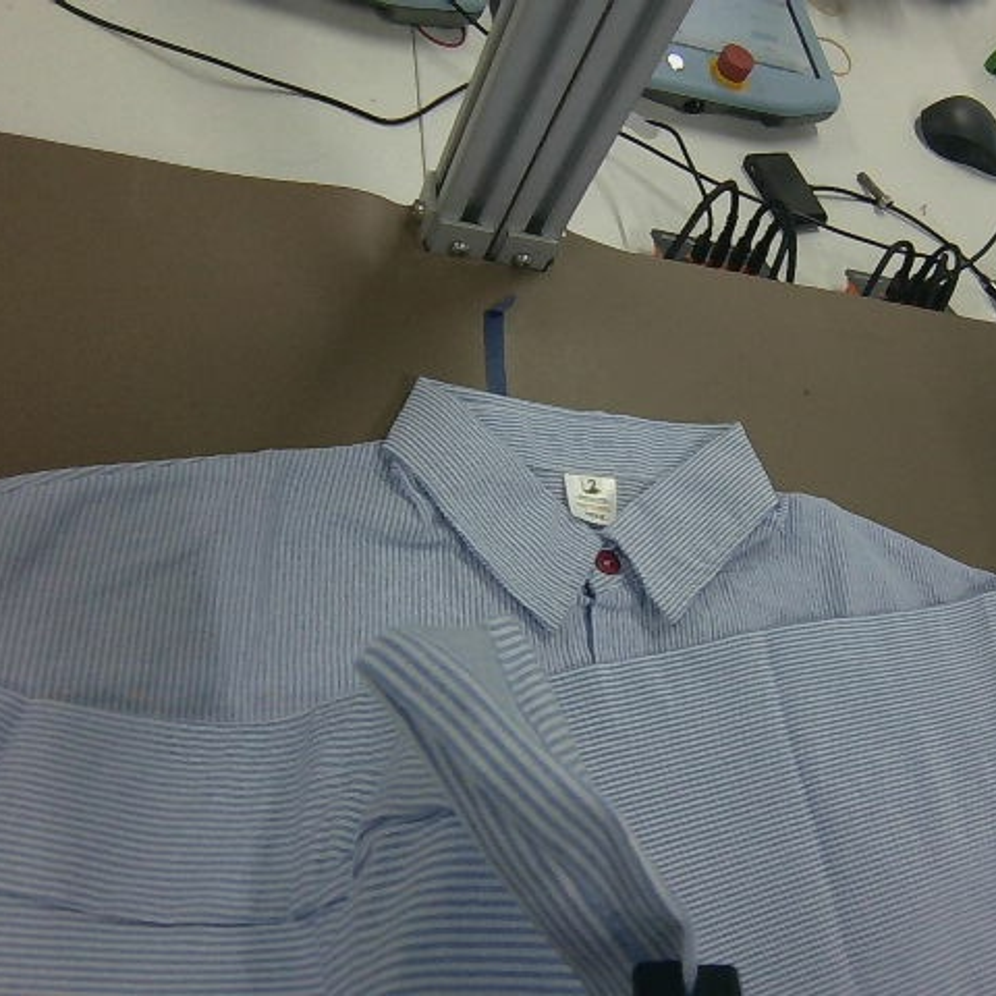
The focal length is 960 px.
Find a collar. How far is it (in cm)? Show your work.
Location: (467, 445)
Endpoints: (425, 494), (744, 540)
Apparent size = √((744 − 425)² + (540 − 494)²) = 322 px
Real size ≈ 15.1 cm
Distance from the camera = focal length × real size / apparent size = 960 × 15.1 / 322 = 45.0 cm
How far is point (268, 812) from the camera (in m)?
0.32
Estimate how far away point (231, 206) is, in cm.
43.3
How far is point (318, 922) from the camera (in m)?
0.31
